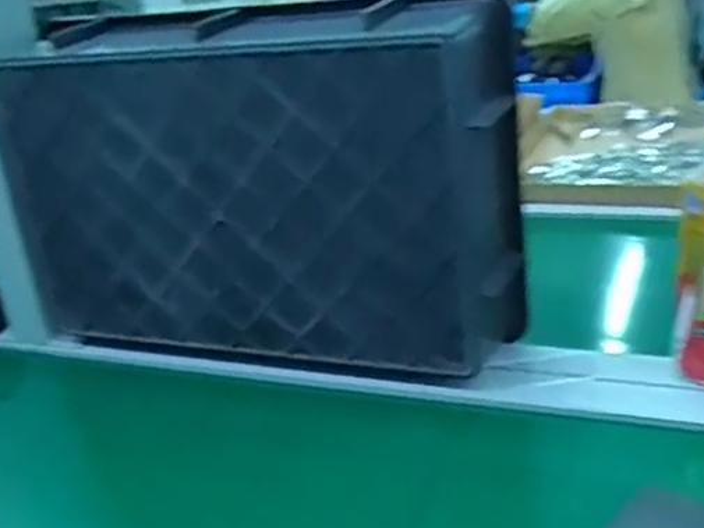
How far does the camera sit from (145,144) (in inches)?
25.01

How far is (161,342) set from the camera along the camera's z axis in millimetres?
719

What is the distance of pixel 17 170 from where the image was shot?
2.345 ft

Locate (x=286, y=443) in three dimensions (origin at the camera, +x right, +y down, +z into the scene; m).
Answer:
(-0.072, 0.198, 0.954)

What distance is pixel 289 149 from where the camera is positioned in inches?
23.93

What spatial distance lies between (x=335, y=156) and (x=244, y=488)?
1.644 feet

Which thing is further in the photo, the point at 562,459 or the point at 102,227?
the point at 562,459

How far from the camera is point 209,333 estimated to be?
0.696 meters

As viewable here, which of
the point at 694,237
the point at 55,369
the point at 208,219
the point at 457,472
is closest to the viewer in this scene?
the point at 694,237

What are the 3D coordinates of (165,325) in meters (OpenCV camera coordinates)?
(-0.153, 0.050, 0.709)

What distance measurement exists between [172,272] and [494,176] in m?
0.260

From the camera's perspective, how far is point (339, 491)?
97.1 cm

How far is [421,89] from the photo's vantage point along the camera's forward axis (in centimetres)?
53.9

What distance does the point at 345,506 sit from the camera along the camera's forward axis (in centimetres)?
97.3

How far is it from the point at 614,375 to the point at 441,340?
137 millimetres

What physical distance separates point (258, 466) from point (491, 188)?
0.498 metres

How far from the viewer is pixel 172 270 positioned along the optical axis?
2.215ft

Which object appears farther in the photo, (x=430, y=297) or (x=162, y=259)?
(x=162, y=259)

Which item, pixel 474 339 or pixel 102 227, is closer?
pixel 474 339

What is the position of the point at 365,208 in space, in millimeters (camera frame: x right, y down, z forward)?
(10, -39, 603)

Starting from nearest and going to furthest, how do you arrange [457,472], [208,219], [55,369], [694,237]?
[694,237] → [208,219] → [55,369] → [457,472]

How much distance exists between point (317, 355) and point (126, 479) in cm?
38.1

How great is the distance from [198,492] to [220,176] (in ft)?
1.507
